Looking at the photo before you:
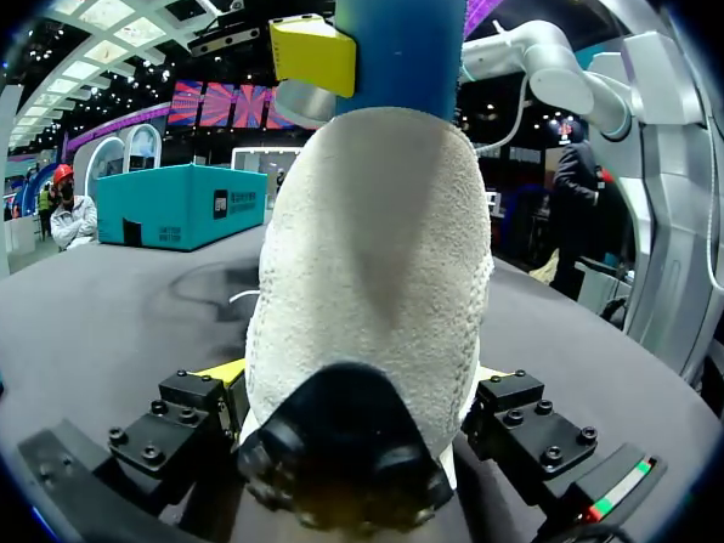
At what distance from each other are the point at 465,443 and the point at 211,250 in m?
0.427

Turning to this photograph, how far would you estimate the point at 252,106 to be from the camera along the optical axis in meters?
4.248

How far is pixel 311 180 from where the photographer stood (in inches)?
2.70

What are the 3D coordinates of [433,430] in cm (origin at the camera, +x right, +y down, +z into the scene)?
(2.0, 4.5, 6.1)

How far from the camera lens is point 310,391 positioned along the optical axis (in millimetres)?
59

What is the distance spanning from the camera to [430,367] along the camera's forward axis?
0.063 m

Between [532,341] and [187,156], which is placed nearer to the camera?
[532,341]

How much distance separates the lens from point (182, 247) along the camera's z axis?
348mm

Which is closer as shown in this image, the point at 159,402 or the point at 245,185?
the point at 159,402

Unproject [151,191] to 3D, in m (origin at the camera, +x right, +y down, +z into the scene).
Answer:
(-0.361, -0.137, 0.314)

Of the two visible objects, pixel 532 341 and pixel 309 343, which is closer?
pixel 309 343

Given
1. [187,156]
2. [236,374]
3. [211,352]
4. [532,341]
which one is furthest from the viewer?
[187,156]

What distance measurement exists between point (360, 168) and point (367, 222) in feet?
0.051

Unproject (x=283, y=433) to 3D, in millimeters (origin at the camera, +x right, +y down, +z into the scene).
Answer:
(-20, 42, 55)

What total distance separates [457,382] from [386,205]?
52 millimetres

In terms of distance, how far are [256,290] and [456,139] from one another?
23.5 centimetres

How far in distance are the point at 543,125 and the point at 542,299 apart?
16.442 feet

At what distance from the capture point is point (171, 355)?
0.424 feet

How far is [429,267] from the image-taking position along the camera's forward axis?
0.066 metres

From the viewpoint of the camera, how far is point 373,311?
64 millimetres

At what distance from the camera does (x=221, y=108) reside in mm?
4002

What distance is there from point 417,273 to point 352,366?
28mm

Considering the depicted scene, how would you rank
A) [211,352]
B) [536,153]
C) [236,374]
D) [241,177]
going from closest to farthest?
[236,374], [211,352], [241,177], [536,153]
